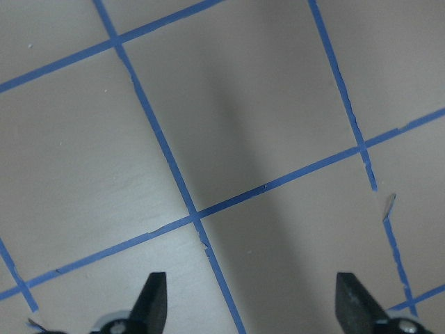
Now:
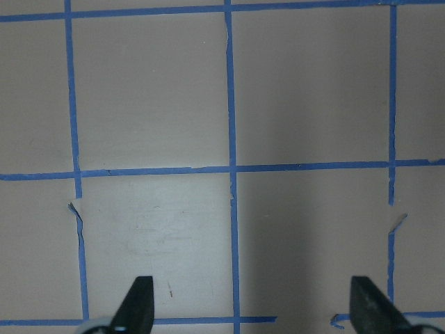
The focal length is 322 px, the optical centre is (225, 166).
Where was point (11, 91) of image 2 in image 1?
out of view
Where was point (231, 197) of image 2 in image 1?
[205, 247]
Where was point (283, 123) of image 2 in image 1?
[230, 147]
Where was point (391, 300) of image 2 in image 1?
[408, 285]
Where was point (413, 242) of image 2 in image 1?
[411, 220]
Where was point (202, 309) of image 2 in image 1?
out of view
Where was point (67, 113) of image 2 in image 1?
out of view
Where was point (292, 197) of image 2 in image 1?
[270, 222]
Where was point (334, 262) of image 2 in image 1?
[338, 271]
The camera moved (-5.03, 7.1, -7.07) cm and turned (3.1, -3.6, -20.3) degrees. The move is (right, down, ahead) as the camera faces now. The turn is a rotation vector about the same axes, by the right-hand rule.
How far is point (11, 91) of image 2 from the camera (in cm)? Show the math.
Same point in image 1: out of view, so can't triangulate
Depth by eye: about 49.2 cm
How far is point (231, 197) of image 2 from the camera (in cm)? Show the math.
Same point in image 1: (205, 247)
Lens distortion: small
With the camera's turn undone = (205, 247) rotated by (-3.1, 3.6, 20.3) degrees = (195, 256)
Shift in y = 256 - 197 = 59 px
Pixels from centre = 256 - 166 = 90 px
Depth = (focal length * move down - pixels from centre * move ahead) / shift = (322 * 7.1 - 90 * (-7.07)) / 59 = (2286.2 - (-636.3)) / 59 = 2922.5 / 59 = 49.5 cm
